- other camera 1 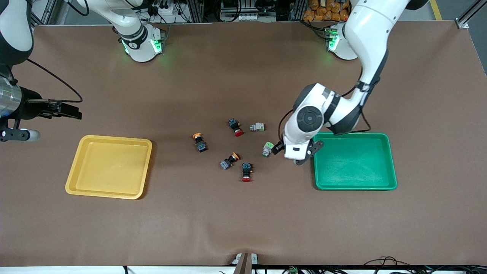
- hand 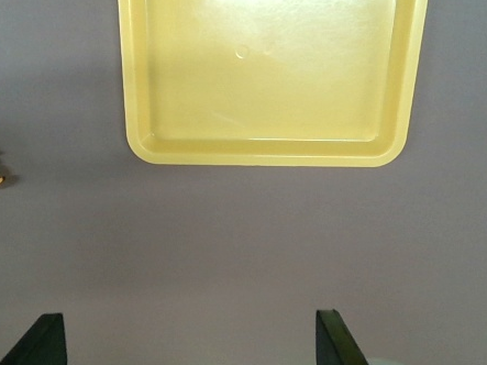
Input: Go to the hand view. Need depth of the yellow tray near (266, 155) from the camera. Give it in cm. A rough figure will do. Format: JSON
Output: {"answer_cm": 51}
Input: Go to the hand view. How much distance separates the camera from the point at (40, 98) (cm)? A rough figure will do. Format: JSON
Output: {"answer_cm": 51}
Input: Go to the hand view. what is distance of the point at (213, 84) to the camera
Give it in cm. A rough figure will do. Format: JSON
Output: {"answer_cm": 50}
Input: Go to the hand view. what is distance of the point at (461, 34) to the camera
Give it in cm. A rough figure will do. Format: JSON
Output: {"answer_cm": 49}
